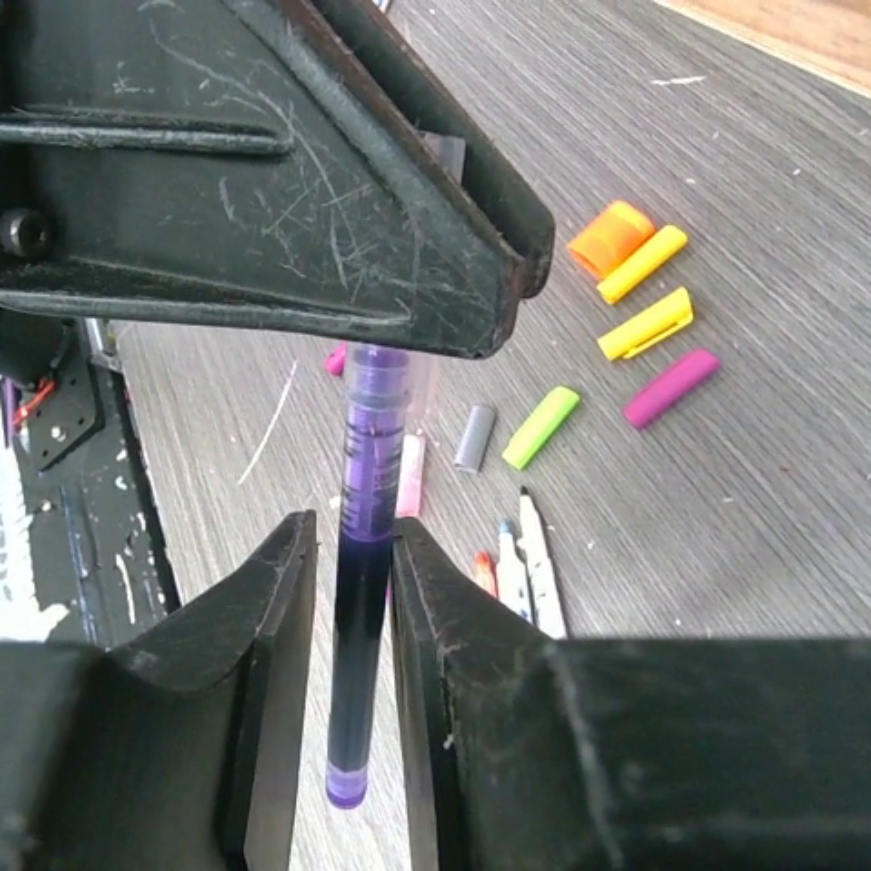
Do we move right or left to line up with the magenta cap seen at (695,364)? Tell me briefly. Confirmed: right.
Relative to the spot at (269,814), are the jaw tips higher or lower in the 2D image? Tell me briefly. In the 2D image, the jaw tips appear higher than the spot at (269,814).
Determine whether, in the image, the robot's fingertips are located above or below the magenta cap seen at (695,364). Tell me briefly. In the image, the robot's fingertips are below the magenta cap seen at (695,364).
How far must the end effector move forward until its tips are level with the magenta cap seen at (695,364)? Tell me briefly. 5.1 inches more.
